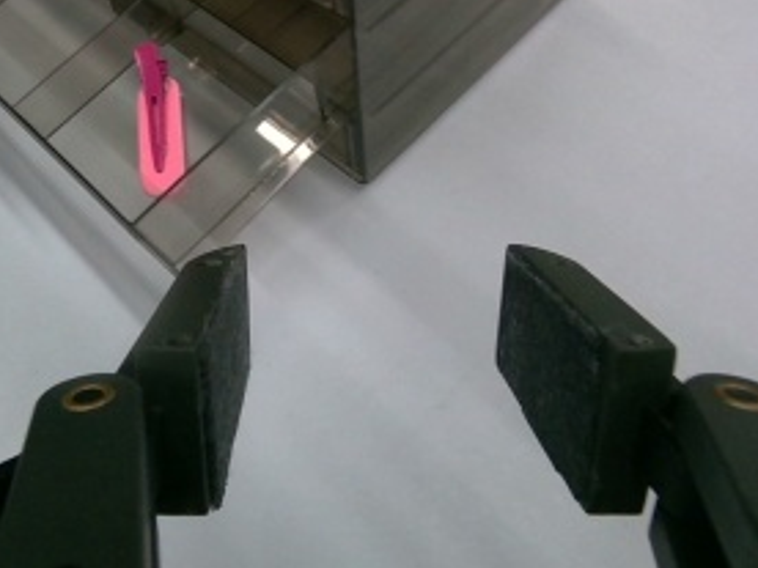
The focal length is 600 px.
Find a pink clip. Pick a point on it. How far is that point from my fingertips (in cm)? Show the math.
Where the fingertips would meet: at (375, 295), depth ≈ 11.2 cm
Pink clip: at (157, 102), depth ≈ 18.8 cm
Forward = object depth − fingertip depth = 18.8 − 11.2 = 7.6 cm
Right of the fingertips ≈ -6.2 cm
Down from the fingertips ≈ -5.6 cm
Distance = √(forward² + right² + down²) = √(7.6² + (-6.2)² + (-5.6)²) = 11.3 cm
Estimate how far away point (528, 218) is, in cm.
20.2
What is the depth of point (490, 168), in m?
0.212
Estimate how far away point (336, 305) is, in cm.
19.6
